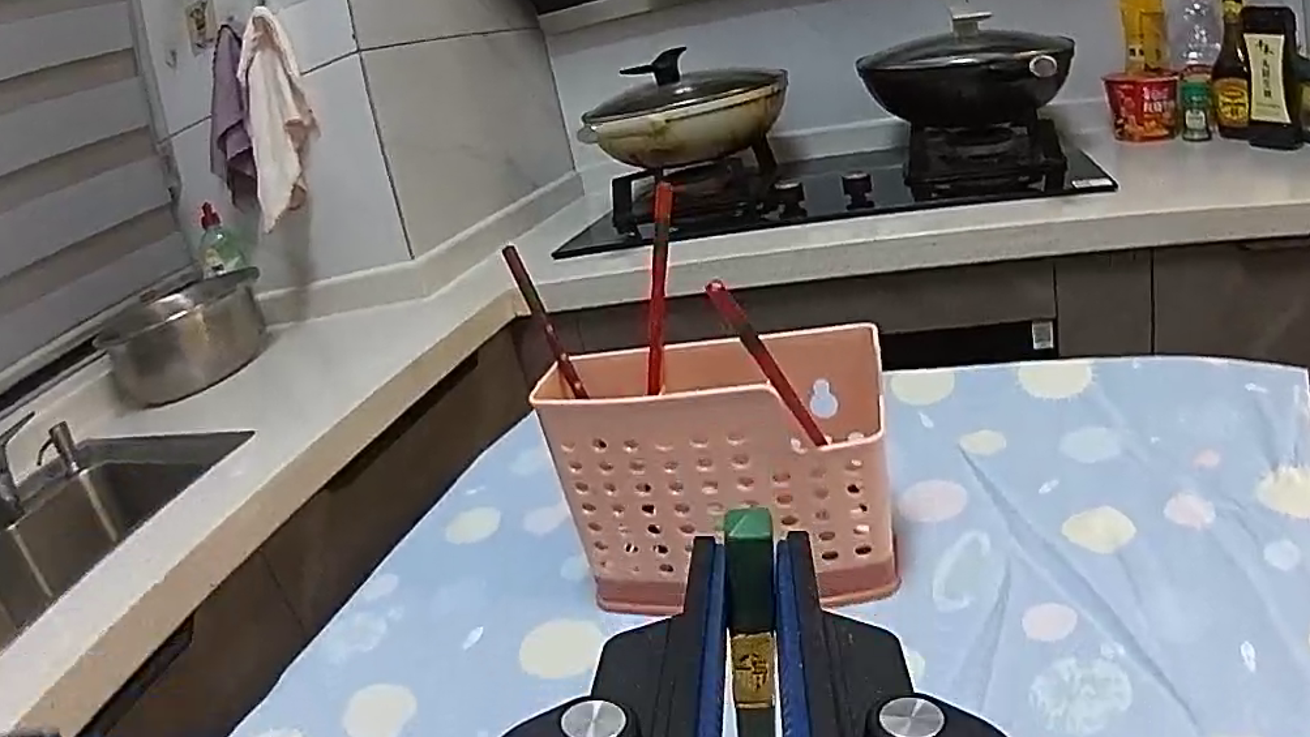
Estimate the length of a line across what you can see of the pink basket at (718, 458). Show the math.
Physical span ≈ 18.1 cm
Edges: (562, 489), (887, 461)
Span in pixels = √((887 - 562)² + (489 - 461)²) = 326 px
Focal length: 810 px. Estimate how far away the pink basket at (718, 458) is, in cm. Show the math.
Distance = focal length · physical span / span in pixels = 810 · 18.1 / 326 = 45.0 cm
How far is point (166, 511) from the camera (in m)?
0.568
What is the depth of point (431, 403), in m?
0.845
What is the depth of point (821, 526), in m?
0.432
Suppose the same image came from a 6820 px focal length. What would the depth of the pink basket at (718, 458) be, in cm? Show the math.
Distance = focal length · physical span / span in pixels = 6820 · 18.1 / 326 = 378.7 cm
